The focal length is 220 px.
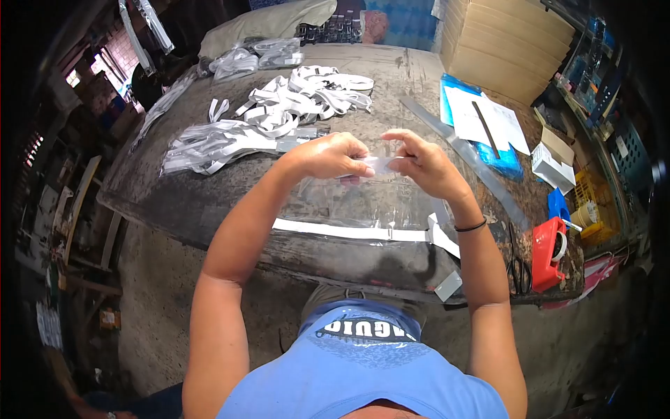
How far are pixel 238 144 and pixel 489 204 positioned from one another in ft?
2.581

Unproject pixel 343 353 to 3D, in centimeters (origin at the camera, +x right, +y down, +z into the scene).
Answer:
(0.9, 18.5, 24.0)

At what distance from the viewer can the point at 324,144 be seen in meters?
0.280

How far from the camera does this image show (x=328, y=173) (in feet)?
0.956

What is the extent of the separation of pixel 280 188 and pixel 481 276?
0.335 m

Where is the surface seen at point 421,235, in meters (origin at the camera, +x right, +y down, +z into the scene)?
(0.206, 0.055, 0.496)

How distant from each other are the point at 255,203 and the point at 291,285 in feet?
3.365

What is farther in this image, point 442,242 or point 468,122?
point 468,122

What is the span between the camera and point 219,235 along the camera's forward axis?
26.6 cm

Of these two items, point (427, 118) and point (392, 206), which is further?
point (427, 118)

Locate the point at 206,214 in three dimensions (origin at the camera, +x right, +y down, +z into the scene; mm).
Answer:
(-387, 4, 552)

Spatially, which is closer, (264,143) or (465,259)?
(465,259)

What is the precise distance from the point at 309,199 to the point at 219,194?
0.292 m

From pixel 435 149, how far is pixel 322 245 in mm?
339

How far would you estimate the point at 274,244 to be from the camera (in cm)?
52.0

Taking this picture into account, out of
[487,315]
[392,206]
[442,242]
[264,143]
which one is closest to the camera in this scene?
[487,315]

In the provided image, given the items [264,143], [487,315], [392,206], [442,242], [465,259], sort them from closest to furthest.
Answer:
1. [487,315]
2. [465,259]
3. [442,242]
4. [392,206]
5. [264,143]

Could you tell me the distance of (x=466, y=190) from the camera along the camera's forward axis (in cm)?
26.9

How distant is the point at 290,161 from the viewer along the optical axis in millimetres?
270

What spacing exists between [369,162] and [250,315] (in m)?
1.246

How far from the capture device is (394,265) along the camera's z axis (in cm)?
47.4

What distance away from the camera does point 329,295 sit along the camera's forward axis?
0.564 meters

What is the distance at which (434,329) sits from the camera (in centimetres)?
100.8
